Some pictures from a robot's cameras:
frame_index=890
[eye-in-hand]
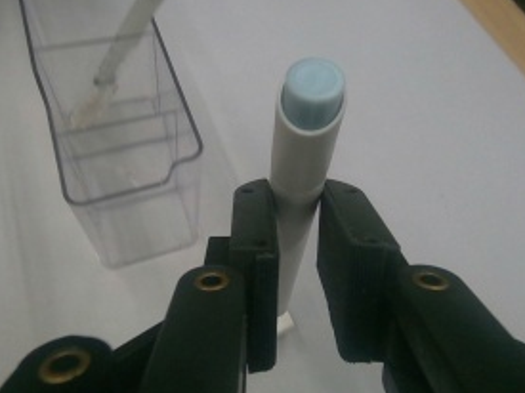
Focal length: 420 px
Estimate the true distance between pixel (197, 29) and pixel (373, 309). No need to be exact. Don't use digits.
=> Three hundred thirty-six millimetres
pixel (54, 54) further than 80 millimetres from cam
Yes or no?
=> Yes
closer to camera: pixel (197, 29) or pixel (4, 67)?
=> Pixel (4, 67)
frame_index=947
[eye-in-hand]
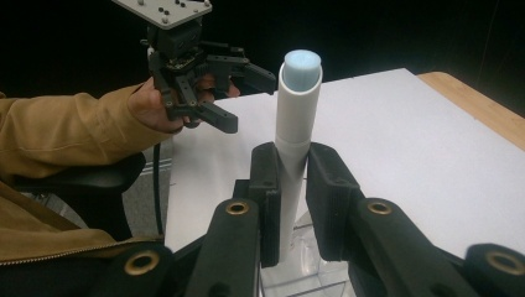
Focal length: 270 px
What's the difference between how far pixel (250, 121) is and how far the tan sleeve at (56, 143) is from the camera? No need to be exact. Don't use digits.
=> One hundred seventeen millimetres
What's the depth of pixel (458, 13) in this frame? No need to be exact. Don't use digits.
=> One thousand one hundred seventy-eight millimetres
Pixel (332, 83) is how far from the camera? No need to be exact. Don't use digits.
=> Five hundred sixty-nine millimetres
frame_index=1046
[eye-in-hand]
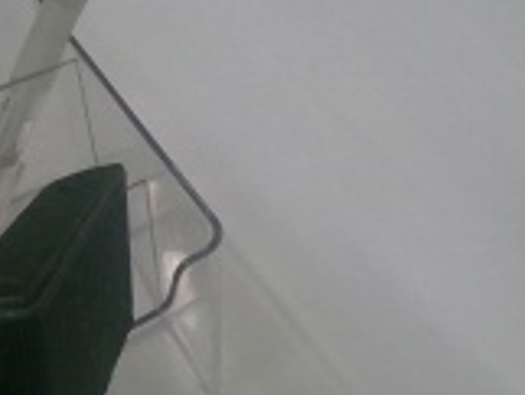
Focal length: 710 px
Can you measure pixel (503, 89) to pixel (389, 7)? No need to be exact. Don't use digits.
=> Eighty-two millimetres
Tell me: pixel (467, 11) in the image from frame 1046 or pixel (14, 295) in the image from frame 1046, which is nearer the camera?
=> Pixel (14, 295) in the image from frame 1046
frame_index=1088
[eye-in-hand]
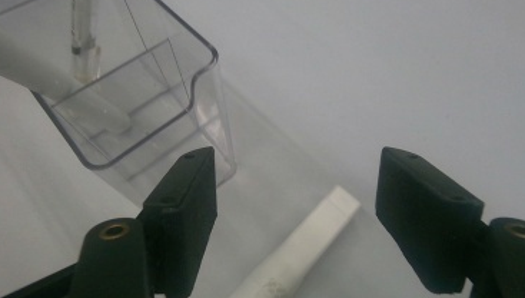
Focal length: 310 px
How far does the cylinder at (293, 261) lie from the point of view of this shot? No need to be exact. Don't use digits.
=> One hundred fifty-seven millimetres
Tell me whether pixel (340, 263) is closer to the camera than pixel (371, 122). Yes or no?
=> Yes
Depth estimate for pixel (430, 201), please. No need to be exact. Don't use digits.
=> Seventy-three millimetres
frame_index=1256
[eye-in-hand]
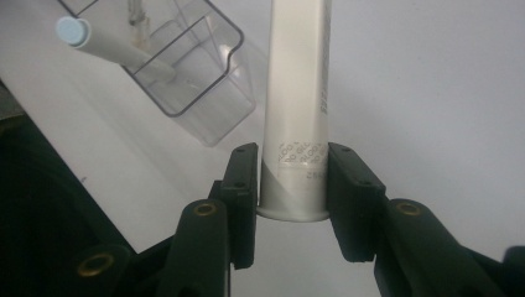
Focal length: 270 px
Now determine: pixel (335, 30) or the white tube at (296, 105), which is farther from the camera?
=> Pixel (335, 30)
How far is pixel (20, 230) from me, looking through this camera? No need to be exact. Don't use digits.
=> Two hundred sixteen millimetres
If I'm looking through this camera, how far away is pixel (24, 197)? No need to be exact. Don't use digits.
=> Two hundred thirty-five millimetres
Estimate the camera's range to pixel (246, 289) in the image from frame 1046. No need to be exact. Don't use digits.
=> Two hundred seventy-eight millimetres
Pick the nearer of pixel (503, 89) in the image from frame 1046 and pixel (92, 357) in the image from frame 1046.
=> Pixel (92, 357) in the image from frame 1046
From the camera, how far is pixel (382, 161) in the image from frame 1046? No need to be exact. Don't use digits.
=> Three hundred twenty-four millimetres
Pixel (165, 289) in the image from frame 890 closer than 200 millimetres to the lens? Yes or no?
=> No
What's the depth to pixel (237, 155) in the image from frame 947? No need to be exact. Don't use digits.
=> Four hundred twenty millimetres
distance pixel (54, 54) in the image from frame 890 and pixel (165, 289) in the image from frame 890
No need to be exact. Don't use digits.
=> One hundred forty-two millimetres
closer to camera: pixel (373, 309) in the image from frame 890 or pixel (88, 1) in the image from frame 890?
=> Pixel (373, 309) in the image from frame 890
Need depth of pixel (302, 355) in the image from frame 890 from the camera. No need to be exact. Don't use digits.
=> Two hundred forty-four millimetres
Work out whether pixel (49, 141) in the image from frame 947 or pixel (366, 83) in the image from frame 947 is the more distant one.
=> Pixel (366, 83) in the image from frame 947
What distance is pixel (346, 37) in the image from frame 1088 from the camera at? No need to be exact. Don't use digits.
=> Two hundred sixty millimetres
